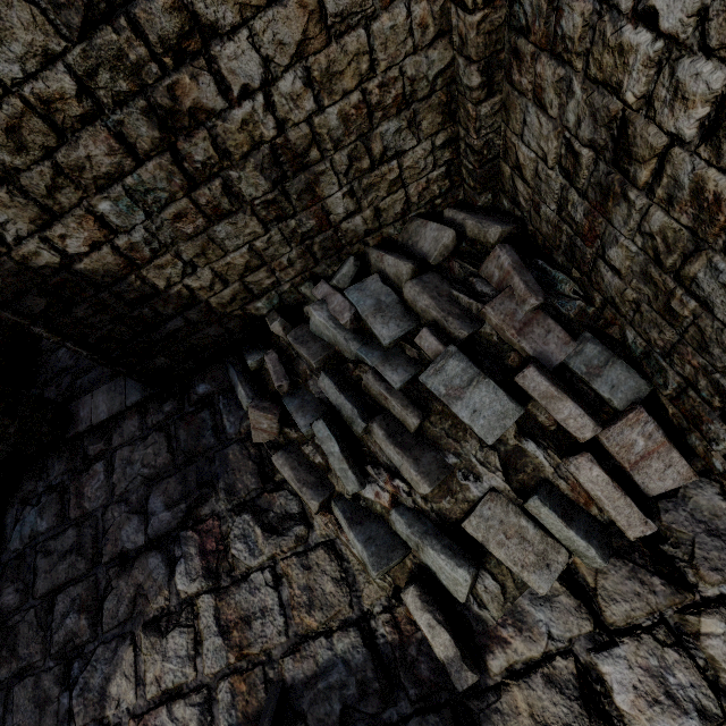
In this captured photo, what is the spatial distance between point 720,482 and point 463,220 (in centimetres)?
365

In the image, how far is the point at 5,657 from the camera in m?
4.91

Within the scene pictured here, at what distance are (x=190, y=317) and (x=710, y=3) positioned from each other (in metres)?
5.32

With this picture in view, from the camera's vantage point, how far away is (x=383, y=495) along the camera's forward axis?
12.4 ft

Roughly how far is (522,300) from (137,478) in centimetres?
580

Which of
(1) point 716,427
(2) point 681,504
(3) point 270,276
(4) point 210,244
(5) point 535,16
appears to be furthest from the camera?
(3) point 270,276

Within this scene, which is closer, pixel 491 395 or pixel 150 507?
pixel 491 395

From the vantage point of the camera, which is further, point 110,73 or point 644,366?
point 644,366

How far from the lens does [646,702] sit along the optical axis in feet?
9.50

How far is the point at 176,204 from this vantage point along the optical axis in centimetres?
373

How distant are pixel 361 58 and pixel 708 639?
5.70 metres

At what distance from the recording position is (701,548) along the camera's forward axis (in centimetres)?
318

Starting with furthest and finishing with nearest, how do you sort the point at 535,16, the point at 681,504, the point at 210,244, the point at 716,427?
the point at 210,244
the point at 681,504
the point at 716,427
the point at 535,16

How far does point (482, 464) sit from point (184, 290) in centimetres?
409

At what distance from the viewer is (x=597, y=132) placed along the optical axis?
2691mm

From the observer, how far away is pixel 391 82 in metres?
3.48

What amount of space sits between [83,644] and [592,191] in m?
7.63

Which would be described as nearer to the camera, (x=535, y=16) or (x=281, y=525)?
(x=535, y=16)

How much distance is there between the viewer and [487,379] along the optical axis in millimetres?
3424

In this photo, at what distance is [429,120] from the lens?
3.90m

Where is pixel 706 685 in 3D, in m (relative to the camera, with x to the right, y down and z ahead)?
(2.68, 2.52, 2.83)

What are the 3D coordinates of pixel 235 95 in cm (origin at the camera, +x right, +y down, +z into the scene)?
(-111, -232, 315)

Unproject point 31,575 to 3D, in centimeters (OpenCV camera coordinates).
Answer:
(-486, 311, 531)
